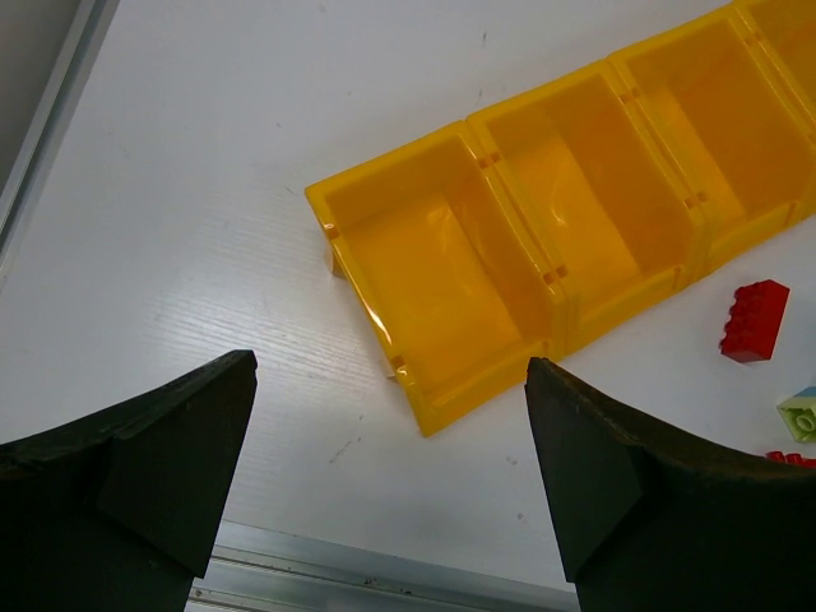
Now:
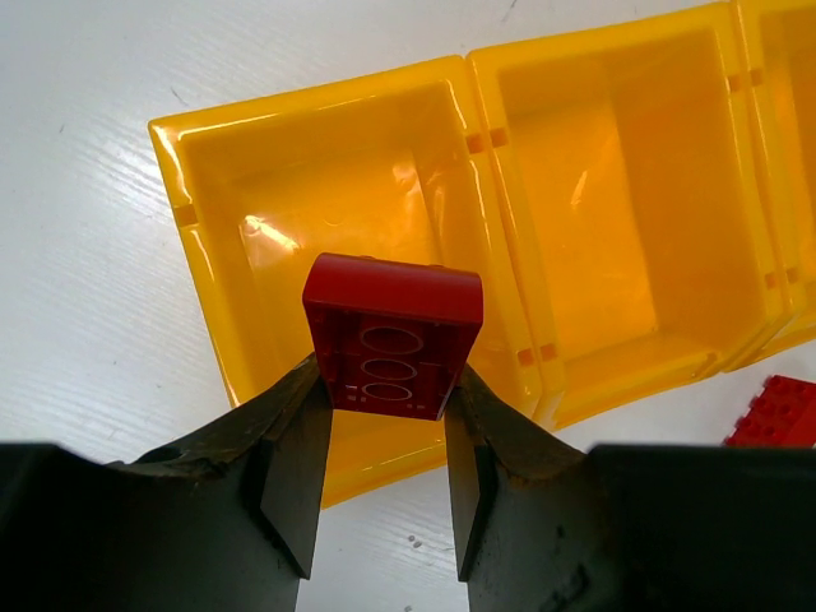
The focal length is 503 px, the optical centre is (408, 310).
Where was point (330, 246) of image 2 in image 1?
[404, 261]
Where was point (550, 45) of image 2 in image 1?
[510, 103]
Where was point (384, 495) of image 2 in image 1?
[480, 428]
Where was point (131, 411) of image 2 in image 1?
[294, 397]
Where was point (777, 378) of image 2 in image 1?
[740, 288]
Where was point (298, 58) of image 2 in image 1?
[358, 153]
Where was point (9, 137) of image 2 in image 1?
[196, 236]
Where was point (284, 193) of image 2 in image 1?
[367, 233]
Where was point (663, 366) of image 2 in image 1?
[646, 282]
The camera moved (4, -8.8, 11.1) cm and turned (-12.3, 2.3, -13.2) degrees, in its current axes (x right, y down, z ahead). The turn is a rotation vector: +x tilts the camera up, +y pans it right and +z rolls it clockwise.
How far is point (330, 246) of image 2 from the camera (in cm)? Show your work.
In image 1: (404, 261)
Lens distortion: small
Without the rotation = (404, 261) rotated by (12.3, -2.3, 13.2) degrees = (408, 147)
Parallax in y = 147 - 246 = -99 px
Pixels from centre = 147 - 310 = -163 px
Depth = (focal length * move down - pixels from centre * move ahead) / parallax = (503 * (-8.8) - (-163) * 11.1) / (-99) = (-4426.4 - (-1809.3)) / (-99) = -2617.1 / (-99) = 26.4 cm
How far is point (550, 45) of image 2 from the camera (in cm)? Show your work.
In image 1: (510, 103)
Lens distortion: small
Without the rotation = (510, 103) rotated by (12.3, -2.3, 13.2) degrees = (562, -3)
Parallax in y = -3 - 45 = -48 px
Pixels from centre = -3 - 310 = -313 px
Depth = (focal length * move down - pixels from centre * move ahead) / parallax = (503 * (-8.8) - (-313) * 11.1) / (-48) = (-4426.4 - (-3474.3)) / (-48) = -952.1 / (-48) = 19.8 cm
